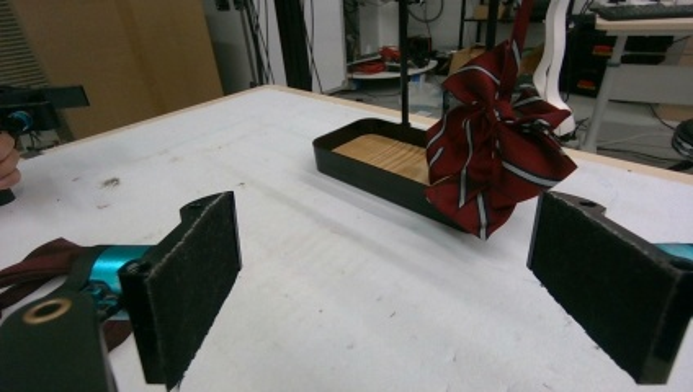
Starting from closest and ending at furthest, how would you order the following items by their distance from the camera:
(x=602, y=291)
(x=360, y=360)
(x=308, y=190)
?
(x=602, y=291) → (x=360, y=360) → (x=308, y=190)

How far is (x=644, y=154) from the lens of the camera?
1.667 metres

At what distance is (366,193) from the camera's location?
33.7 cm

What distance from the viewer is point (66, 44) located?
148.0 cm

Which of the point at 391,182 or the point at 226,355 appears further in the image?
the point at 391,182

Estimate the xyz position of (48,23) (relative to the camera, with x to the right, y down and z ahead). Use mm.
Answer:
(-1199, -690, 1420)

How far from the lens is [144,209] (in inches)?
13.47

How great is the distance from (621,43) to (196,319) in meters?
1.825

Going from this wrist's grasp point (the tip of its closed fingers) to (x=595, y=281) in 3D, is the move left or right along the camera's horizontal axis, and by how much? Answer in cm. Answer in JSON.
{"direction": "right", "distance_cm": 4.6}

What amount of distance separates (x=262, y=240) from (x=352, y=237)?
0.073 metres

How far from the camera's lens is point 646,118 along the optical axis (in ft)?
6.602

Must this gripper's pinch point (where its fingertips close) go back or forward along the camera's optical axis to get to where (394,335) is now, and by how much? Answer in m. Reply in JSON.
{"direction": "forward", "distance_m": 0.091}

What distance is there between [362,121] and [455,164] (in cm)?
15.4

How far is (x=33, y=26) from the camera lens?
1.398 m

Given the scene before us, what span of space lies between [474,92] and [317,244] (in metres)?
0.169

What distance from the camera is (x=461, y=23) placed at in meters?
2.849

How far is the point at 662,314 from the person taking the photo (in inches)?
2.43

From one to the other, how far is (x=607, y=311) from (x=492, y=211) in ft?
0.582

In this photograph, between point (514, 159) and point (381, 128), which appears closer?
point (514, 159)

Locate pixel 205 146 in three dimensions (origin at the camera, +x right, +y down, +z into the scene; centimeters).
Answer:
(-18.6, -6.5, 46.7)

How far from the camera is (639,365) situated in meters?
0.067

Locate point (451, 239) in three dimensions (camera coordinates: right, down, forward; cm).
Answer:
(8.0, 3.4, 27.1)

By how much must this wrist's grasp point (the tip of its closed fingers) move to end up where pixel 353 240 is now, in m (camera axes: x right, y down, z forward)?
(-0.003, 0.029, 0.166)

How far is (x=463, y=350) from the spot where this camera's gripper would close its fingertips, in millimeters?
124

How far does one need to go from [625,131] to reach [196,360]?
2.349 m

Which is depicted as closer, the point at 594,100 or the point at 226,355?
the point at 226,355

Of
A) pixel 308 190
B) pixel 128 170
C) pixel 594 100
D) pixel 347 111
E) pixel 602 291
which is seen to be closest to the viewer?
pixel 602 291
